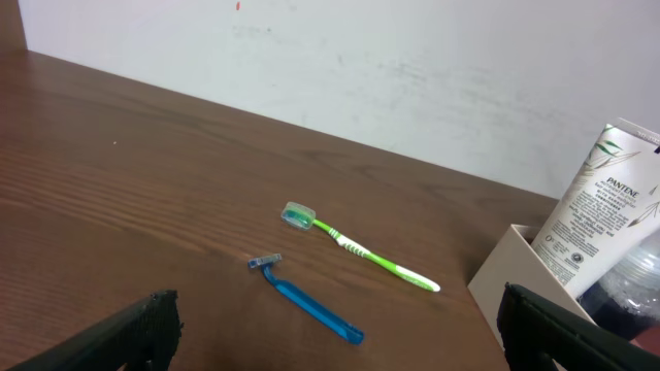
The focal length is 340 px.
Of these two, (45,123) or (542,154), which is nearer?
(45,123)

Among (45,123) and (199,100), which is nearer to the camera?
(45,123)

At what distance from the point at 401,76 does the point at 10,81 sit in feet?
1.893

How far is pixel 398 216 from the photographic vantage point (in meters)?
0.451

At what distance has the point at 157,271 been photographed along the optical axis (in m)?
0.282

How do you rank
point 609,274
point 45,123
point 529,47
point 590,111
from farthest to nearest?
point 590,111
point 529,47
point 45,123
point 609,274

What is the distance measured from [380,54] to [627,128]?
362 mm

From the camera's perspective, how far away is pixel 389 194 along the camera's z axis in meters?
0.494

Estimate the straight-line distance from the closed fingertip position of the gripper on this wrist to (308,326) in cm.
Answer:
20.0

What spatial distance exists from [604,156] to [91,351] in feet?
1.066

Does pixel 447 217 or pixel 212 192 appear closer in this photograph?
pixel 212 192

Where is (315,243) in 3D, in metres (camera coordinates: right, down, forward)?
(-0.019, 0.062, 0.364)

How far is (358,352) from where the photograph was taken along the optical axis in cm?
26.9

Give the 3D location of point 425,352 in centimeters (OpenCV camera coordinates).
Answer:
(8.0, 14.3, 28.5)

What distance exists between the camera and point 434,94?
1.848ft

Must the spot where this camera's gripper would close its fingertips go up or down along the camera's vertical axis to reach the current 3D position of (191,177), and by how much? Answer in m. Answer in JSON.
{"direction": "up", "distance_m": 0.044}

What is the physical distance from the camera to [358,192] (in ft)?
1.562

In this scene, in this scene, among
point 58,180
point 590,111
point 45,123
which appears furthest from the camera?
point 590,111

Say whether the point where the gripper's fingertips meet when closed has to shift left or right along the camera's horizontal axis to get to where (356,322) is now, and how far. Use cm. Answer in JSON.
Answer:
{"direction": "right", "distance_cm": 2.2}

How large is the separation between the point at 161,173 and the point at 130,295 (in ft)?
0.564

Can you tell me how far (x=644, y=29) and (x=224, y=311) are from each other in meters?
0.680

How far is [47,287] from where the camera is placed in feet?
0.805

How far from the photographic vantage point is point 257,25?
0.526 meters

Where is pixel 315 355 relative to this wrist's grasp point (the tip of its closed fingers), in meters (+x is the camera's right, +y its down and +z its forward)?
(-0.012, 0.097, 0.163)

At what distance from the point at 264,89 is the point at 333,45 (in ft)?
0.458

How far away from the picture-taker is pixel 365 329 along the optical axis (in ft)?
0.951

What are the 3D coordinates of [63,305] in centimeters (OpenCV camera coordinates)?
(-19.3, 8.6, 23.8)
